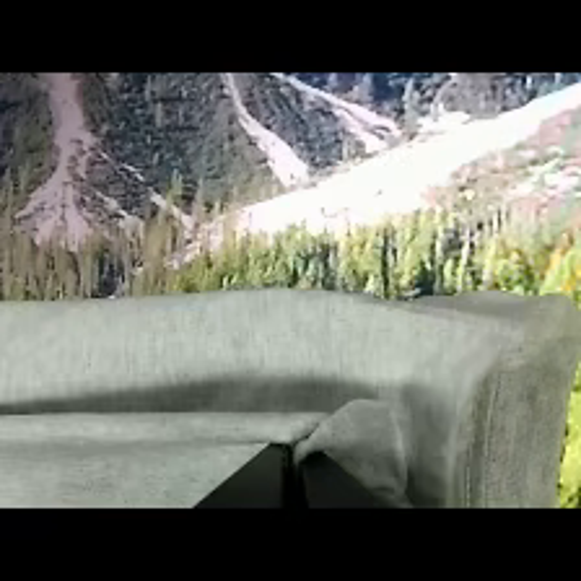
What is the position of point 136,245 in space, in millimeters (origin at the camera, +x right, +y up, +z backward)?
(-63, 42, -323)

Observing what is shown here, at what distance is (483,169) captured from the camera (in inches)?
10.08

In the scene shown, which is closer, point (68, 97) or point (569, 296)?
point (569, 296)

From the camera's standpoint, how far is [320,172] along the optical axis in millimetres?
284

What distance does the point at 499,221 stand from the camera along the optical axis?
0.835 ft

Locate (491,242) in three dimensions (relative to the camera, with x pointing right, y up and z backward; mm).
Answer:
(103, 35, -256)

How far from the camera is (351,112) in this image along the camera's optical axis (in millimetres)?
278

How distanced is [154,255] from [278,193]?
0.076 m

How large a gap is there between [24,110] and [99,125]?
2.17 inches

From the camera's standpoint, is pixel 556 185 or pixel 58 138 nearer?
pixel 556 185

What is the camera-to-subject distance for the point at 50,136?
0.346 metres

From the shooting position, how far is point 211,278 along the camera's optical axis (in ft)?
1.009

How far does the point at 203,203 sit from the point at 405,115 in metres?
0.107

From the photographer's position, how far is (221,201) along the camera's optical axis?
0.305 m

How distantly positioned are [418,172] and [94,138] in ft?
0.592

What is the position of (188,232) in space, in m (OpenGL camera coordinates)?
(-0.034, 0.048, -0.312)

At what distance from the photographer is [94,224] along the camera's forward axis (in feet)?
1.093

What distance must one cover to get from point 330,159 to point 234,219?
0.056 m

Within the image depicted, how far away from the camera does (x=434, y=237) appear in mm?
265
